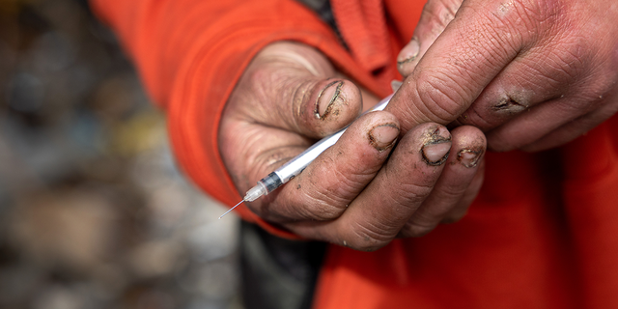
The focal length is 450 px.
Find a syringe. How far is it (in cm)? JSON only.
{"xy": [296, 164], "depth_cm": 17.2}
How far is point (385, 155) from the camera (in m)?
0.153
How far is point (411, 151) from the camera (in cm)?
14.7
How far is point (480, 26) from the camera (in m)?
0.142
